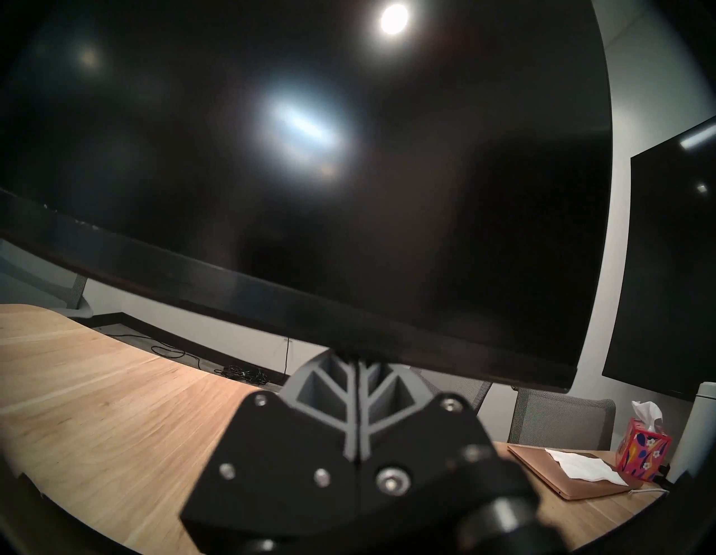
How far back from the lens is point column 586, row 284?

Its depth is about 12.9 cm.

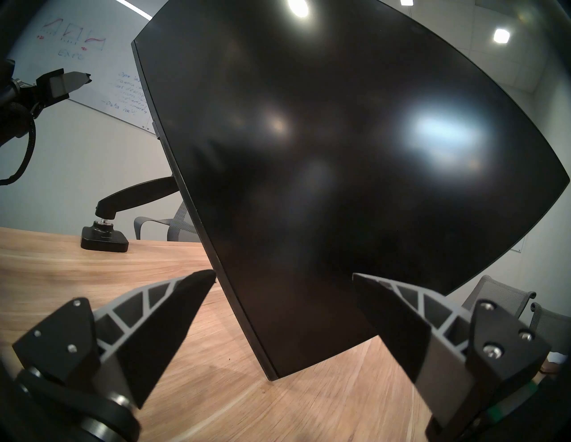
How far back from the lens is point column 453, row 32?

Its depth is about 151.9 cm.

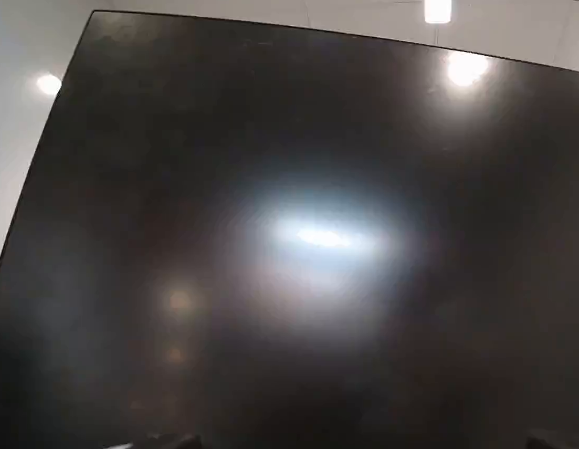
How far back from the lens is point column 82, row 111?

Its depth is about 40.4 cm.

